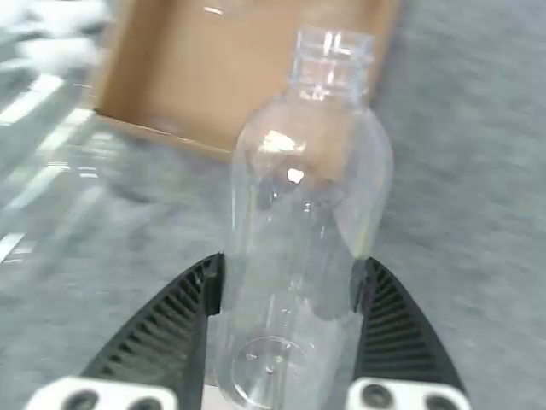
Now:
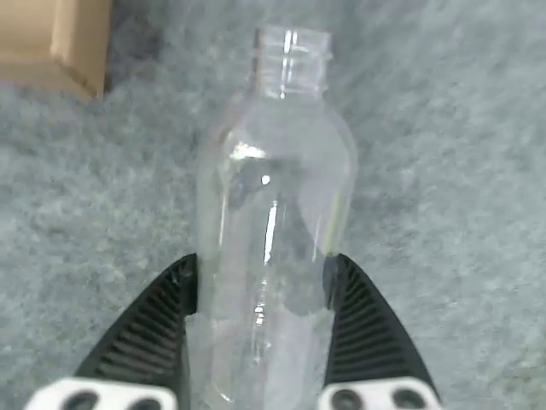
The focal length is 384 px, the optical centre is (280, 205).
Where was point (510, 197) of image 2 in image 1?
out of view
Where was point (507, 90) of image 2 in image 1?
out of view
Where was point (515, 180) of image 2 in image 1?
out of view
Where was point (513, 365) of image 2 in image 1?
out of view
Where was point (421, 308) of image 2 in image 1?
[494, 342]
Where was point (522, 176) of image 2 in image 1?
out of view
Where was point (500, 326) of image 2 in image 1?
out of view
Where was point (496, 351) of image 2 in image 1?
out of view
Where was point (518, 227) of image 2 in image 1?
out of view
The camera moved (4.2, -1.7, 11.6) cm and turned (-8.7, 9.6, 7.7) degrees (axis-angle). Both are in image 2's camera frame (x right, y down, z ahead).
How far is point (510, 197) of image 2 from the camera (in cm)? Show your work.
Same point in image 1: out of view, so can't triangulate
Depth by eye ≈ 20.9 cm
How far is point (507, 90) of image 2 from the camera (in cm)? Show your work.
Same point in image 1: out of view, so can't triangulate
Depth by eye ≈ 20.3 cm
